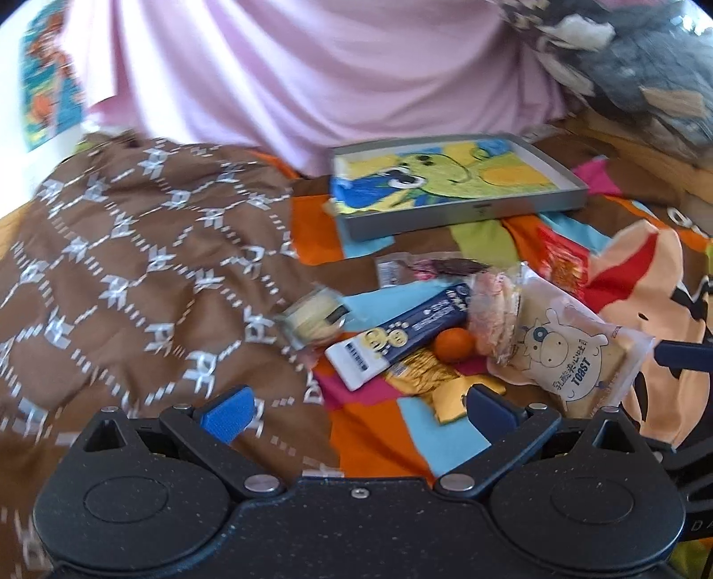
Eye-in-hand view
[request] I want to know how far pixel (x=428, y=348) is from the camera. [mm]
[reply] 308 millimeters
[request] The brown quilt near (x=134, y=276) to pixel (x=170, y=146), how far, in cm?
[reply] 21.1 centimeters
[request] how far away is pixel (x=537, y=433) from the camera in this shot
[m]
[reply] 0.077 meters
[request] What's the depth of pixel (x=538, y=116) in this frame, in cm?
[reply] 55.3 centimeters
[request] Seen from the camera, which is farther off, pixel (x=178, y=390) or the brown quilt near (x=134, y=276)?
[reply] The brown quilt near (x=134, y=276)
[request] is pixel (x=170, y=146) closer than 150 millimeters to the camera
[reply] No
